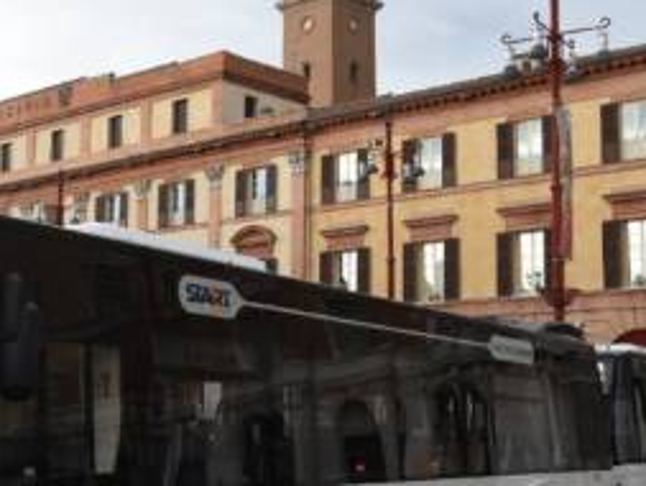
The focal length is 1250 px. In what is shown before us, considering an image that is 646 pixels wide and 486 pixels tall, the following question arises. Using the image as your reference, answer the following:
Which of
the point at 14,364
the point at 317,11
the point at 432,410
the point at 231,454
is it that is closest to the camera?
the point at 14,364

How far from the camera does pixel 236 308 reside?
26.0 feet

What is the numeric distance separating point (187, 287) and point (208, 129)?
4618 cm

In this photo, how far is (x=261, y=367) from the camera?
813cm

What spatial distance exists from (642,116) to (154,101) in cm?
2308

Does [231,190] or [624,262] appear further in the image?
[231,190]

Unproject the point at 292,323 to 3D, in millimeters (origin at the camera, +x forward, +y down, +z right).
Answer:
(8553, 547, -217)

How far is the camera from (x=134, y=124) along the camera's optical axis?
56.3 metres

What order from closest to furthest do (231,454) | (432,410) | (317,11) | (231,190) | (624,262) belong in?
(231,454) < (432,410) < (624,262) < (231,190) < (317,11)

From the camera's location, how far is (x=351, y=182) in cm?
4665

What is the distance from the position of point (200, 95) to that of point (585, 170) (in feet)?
62.4

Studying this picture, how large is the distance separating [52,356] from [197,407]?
1.35m

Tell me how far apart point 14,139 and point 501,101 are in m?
27.8

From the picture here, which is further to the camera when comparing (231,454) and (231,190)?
(231,190)

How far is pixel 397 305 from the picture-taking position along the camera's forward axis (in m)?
10.1

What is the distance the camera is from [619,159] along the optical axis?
41113 mm

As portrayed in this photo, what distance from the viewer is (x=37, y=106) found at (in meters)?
60.8

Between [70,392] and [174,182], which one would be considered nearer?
[70,392]

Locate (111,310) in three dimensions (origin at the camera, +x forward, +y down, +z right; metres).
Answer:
(6.85, 0.37, -1.17)

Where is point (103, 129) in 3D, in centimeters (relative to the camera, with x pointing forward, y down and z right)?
(5734, -527, -1017)

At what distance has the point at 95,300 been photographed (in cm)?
676

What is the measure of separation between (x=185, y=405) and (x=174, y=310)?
22.0 inches

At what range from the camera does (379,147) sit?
42.5m
